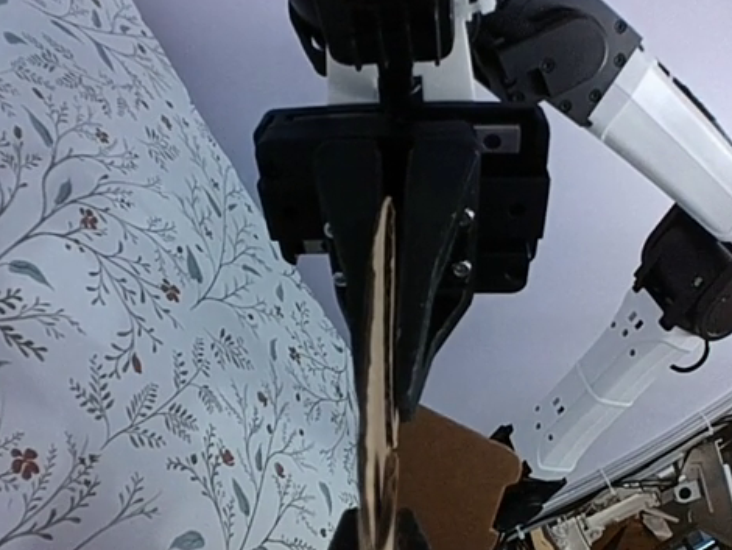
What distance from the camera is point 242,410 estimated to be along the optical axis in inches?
13.65

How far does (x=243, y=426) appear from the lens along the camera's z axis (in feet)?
1.104

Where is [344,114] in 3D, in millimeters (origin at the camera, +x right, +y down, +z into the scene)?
(-7, -54, 172)

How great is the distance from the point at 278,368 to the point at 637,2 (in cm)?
59.9

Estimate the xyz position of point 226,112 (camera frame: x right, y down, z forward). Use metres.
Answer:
(-0.174, -0.200, 0.623)

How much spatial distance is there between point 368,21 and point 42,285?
202 millimetres

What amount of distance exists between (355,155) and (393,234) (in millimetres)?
29

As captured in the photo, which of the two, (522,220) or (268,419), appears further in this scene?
(268,419)

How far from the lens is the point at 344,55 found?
0.139 metres

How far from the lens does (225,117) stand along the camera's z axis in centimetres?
62.5

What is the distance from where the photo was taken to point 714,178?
0.282 meters

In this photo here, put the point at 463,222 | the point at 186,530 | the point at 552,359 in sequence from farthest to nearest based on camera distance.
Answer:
1. the point at 552,359
2. the point at 186,530
3. the point at 463,222

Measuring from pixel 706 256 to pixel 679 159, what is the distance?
0.107 metres

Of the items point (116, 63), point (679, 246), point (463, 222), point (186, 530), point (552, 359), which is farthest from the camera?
point (552, 359)

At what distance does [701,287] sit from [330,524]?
1.063 feet

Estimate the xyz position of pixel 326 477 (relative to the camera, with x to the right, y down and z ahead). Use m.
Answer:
(-0.032, 0.160, 0.398)

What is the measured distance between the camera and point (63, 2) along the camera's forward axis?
0.366 meters

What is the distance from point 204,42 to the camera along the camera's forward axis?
60.1 centimetres

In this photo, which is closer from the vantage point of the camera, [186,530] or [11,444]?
[11,444]

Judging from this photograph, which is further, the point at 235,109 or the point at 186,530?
the point at 235,109

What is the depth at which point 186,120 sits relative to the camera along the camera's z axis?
0.513 meters

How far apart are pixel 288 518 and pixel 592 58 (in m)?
0.319

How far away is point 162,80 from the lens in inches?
19.87
